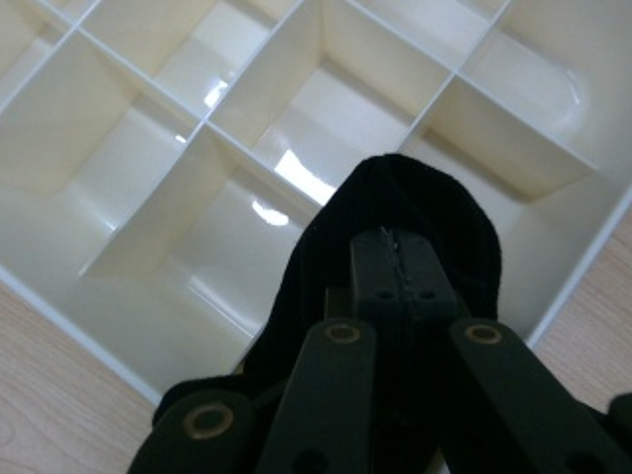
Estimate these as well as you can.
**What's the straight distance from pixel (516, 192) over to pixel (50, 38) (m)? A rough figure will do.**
distance from pixel (516, 192) to pixel (50, 38) is roughly 0.22 meters

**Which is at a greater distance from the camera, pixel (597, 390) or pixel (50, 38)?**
Between pixel (597, 390) and pixel (50, 38), the more distant from the lens is pixel (50, 38).

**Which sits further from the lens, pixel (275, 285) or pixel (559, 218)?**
Comparing pixel (275, 285) and pixel (559, 218), the more distant object is pixel (275, 285).

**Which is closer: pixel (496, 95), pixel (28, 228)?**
Of the two, pixel (496, 95) and pixel (28, 228), the one nearest the camera is pixel (28, 228).

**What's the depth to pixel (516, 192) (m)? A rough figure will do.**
Relative to the camera, pixel (516, 192) sits at a depth of 0.18 meters.

